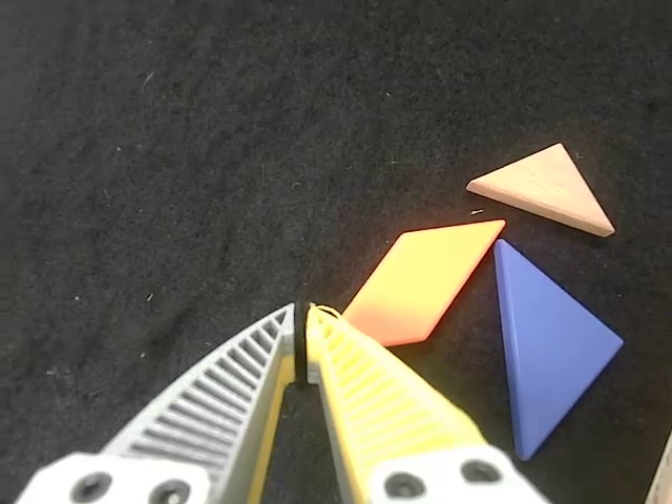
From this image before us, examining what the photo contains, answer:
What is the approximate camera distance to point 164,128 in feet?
0.584

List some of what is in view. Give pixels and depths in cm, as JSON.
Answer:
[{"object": "blue triangle", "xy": [547, 341], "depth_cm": 14.4}, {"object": "orange parallelogram", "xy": [425, 278], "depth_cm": 14.9}, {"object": "tan triangle", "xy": [547, 190], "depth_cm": 15.8}]

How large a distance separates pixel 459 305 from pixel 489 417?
1.39 inches

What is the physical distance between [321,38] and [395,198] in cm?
7.1

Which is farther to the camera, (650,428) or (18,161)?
(18,161)

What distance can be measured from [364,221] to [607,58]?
0.110 m

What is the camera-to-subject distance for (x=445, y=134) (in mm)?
173

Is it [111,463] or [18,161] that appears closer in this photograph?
[111,463]

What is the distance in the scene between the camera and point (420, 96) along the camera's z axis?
0.580 ft

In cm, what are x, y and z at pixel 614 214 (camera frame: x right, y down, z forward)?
(9.8, -1.1, 16.2)

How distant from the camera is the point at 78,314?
6.37 inches

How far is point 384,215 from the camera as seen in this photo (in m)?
0.166

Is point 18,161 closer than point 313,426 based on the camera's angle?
No

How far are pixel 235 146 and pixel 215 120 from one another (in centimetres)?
1.3

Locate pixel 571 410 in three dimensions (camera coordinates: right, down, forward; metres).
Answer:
(0.076, 0.050, 0.147)

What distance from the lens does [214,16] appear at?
0.189 m

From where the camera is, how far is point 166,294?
162 millimetres

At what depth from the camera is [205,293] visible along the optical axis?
0.162m
